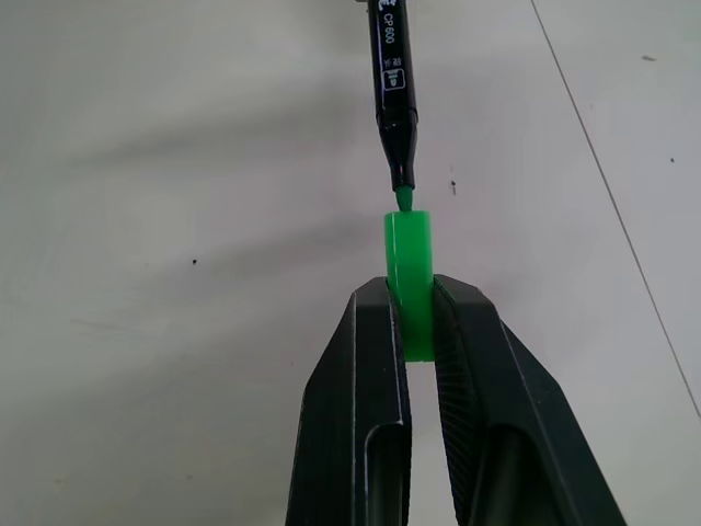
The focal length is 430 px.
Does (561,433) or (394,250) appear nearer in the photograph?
(561,433)

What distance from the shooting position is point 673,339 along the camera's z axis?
0.219 metres

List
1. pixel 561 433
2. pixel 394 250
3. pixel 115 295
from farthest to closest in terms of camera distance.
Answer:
pixel 115 295 > pixel 394 250 > pixel 561 433

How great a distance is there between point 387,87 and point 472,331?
0.264 feet

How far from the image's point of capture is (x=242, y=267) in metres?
0.160

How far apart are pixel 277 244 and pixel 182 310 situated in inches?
1.64

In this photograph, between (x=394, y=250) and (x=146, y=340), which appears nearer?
(x=394, y=250)

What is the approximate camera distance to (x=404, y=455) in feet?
0.200

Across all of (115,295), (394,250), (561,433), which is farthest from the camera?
(115,295)

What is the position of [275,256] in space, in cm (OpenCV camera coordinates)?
(-2.6, -0.2, 16.3)

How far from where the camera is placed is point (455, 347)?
0.071 meters

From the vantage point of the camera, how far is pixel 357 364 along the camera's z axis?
0.067 m

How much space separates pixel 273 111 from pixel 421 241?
107 millimetres

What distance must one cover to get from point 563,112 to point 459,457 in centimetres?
22.4

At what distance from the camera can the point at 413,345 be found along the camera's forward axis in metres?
0.092

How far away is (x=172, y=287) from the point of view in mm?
155

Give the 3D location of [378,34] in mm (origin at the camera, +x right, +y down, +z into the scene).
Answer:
(10, -68, 129)

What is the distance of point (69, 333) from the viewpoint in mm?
142

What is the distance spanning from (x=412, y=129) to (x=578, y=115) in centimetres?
17.3

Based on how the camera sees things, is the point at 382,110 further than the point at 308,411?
Yes

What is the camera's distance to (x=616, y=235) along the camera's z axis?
223 mm

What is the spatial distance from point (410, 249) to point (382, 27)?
0.247 feet

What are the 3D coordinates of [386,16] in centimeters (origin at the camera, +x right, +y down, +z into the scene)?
(1.2, -7.4, 12.9)
